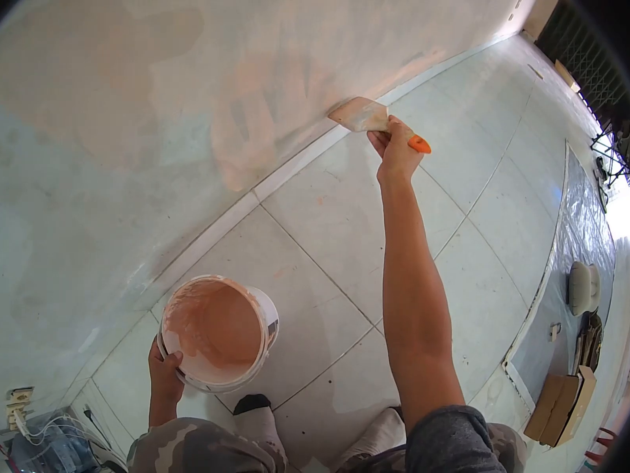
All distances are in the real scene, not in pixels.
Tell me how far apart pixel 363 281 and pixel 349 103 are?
393 mm

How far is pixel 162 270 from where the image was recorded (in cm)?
43.4

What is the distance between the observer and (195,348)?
1.303 feet

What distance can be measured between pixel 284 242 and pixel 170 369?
36.7cm

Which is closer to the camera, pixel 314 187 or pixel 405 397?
pixel 405 397

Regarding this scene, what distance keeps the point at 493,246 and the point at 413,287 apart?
50.9 centimetres

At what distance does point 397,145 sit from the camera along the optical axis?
1.159 feet

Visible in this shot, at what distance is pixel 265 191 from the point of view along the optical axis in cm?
57.5

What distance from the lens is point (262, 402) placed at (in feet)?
1.475

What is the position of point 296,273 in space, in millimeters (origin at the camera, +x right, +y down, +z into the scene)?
(-42, 83, 546)

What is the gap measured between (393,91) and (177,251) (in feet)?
2.376

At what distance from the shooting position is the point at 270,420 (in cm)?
42.6

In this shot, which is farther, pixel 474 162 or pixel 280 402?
pixel 474 162

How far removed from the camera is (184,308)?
391 mm

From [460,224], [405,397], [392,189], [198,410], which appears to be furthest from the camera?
[460,224]

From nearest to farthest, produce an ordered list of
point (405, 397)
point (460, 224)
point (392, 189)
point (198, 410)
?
1. point (405, 397)
2. point (392, 189)
3. point (198, 410)
4. point (460, 224)

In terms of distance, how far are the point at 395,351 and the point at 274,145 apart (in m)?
0.390

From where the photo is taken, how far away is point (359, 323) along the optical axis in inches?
20.46

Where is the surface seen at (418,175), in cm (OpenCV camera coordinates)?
(29.2, -17.2, 62.2)

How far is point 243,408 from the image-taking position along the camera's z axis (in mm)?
439

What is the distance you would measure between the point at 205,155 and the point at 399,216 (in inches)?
11.49

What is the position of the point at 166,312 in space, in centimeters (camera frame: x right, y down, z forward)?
(-24.2, 12.2, 33.1)

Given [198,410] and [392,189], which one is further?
[198,410]
